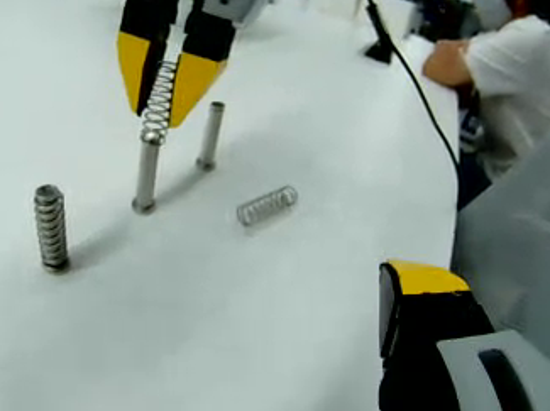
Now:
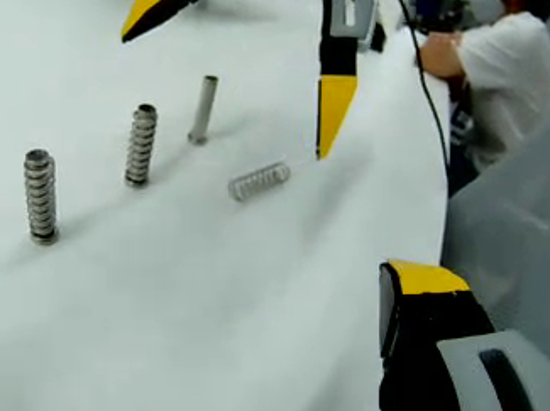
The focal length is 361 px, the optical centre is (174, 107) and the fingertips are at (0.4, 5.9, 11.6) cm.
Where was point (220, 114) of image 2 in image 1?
[227, 139]
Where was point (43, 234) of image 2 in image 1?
[54, 264]
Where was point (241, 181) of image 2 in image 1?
[249, 206]
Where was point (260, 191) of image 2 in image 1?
[268, 215]
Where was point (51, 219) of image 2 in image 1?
[62, 250]
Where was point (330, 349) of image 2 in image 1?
[336, 364]
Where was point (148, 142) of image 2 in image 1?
[155, 167]
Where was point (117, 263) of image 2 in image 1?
[127, 291]
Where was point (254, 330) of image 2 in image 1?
[261, 354]
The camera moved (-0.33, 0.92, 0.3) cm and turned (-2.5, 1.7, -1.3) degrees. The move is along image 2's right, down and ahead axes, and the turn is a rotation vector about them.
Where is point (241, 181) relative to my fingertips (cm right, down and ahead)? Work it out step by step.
In image 1: (249, 206)
Lens distortion: too large to triangulate
Depth ≈ 25.1 cm
Right of the camera ≈ 4.8 cm
Down from the camera ≈ 5.3 cm
From the fingertips = (right, down, depth) - fingertips = (4.8, 5.3, 25.1) - (0.4, 5.9, 11.6) = (4.4, -0.6, 13.5) cm
Between the fingers? no
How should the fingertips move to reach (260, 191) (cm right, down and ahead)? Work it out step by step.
In image 1: (268, 215)
Lens distortion: small
Without the rotation = (268, 215) rotated by (2.5, -1.7, 1.3) degrees = (253, 199)
Disparity in y = 199 - 191 = 8 px, too small to triangulate
Depth ≈ 25.8 cm
Right of the camera ≈ 6.4 cm
Down from the camera ≈ 6.2 cm
From the fingertips = (right, down, depth) - fingertips = (6.4, 6.2, 25.8) - (0.4, 5.9, 11.6) = (6.0, 0.3, 14.2) cm
Between the fingers? no
